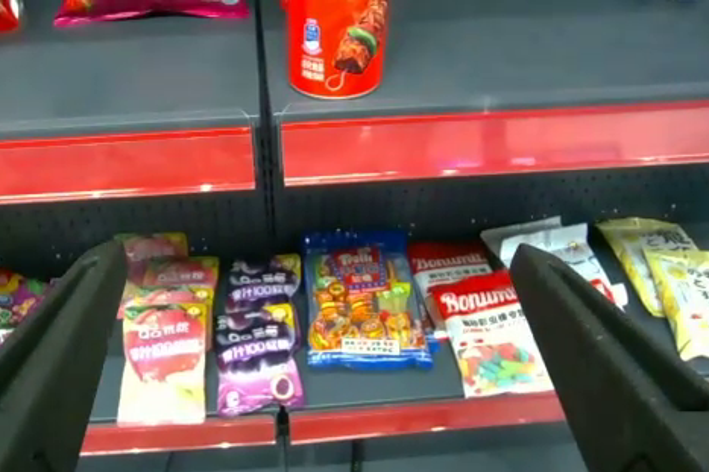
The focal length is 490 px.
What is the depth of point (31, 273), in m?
0.804
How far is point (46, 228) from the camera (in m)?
0.743
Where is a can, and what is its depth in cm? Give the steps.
Location: (337, 29)
Opposite edges: (287, 49), (383, 49)
Size in the image = 383 − 287 = 96 px
True size ≈ 6.1 cm
Distance from the camera = focal length × true size ÷ size in the image = 490 × 6.1 ÷ 96 = 31.1 cm
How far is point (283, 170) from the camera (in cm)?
31.9
